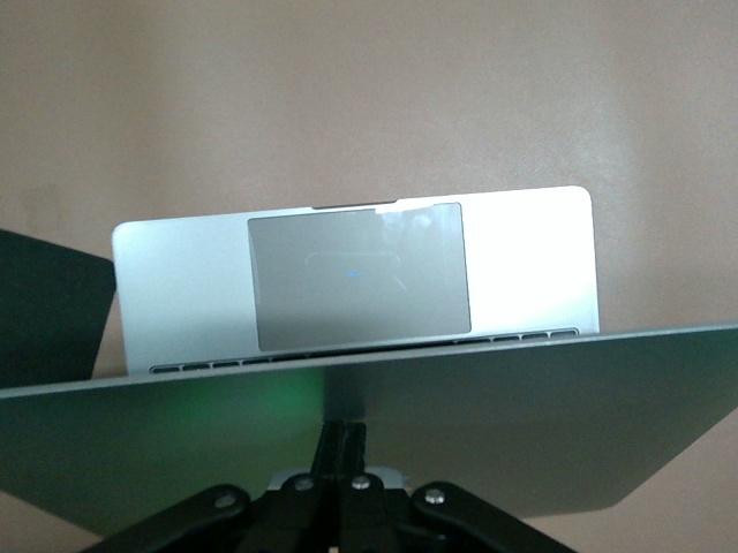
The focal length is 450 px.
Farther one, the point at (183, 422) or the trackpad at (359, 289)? The trackpad at (359, 289).
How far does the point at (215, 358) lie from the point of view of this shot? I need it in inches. 11 inches.
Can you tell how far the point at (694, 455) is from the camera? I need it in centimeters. 30 centimeters.
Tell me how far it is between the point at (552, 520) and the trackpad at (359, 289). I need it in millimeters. 201 millimeters.
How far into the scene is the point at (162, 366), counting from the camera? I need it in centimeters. 28 centimeters.
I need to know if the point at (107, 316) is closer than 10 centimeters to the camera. Nope.
